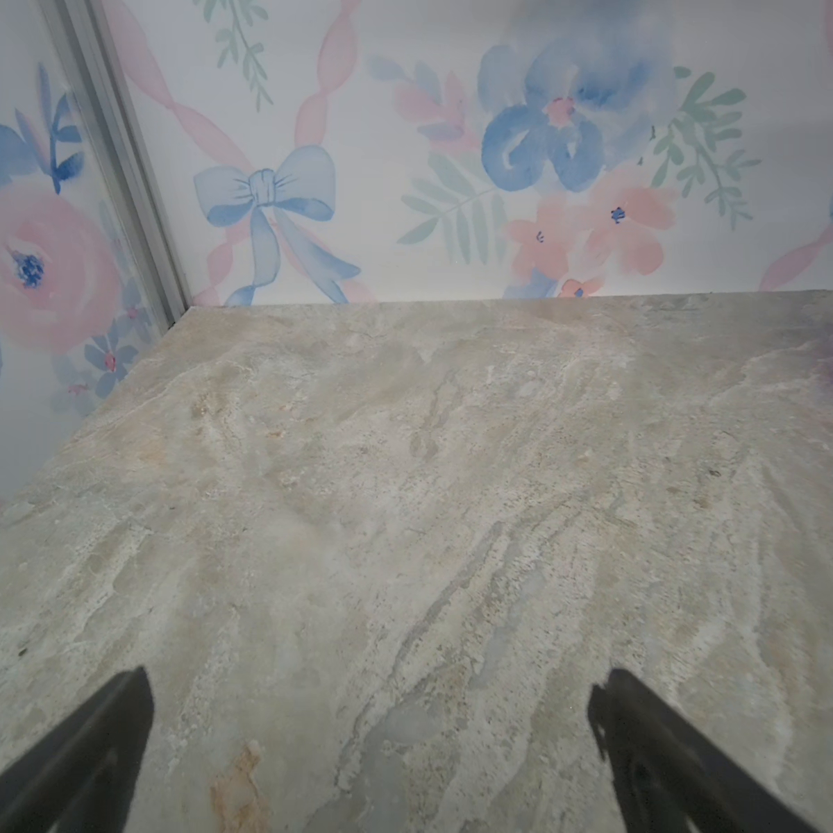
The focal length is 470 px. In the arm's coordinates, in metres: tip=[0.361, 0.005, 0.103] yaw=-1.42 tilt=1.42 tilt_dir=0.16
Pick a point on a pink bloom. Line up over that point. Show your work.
Pink bloom: pixel (43, 262)
Spot straight below the gripper: below the image
Error right in the image ≈ -0.259 m
Error up in the image ≈ 0.333 m
Image right, in the arm's axes = (cos(yaw), sin(yaw)) = (cos(-1.42), sin(-1.42)) = (0.150, -0.989)
Image up, in the arm's axes = (-sin(yaw), cos(yaw)) = (0.989, 0.150)
Move = error right × image right + error up × image up = -0.259 × (0.150, -0.989) + 0.333 × (0.989, 0.150) = (0.290, 0.306) m
Goal = tip + move = (0.361, 0.005) + (0.290, 0.306) = (0.651, 0.311) m
Length of the move = √(0.290² + 0.306²) = 0.422 m
Lined up already (within 0.02 m)? 0.422 ≥ 0.02, so no
